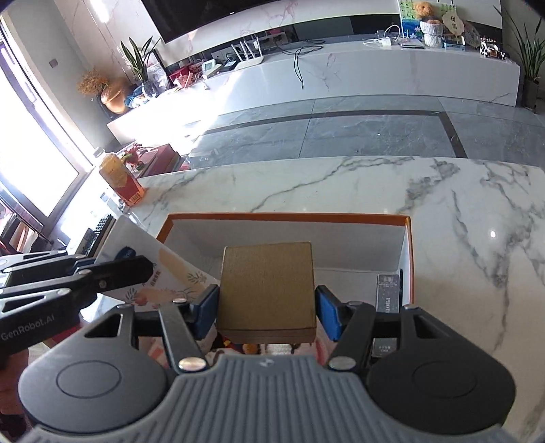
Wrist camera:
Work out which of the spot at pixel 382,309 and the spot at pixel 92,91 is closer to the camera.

The spot at pixel 382,309 is closer to the camera.

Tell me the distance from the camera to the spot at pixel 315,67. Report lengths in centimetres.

Approximately 129cm.

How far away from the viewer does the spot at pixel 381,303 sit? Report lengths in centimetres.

Looks like 23cm.

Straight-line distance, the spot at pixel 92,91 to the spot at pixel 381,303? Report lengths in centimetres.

About 272cm.

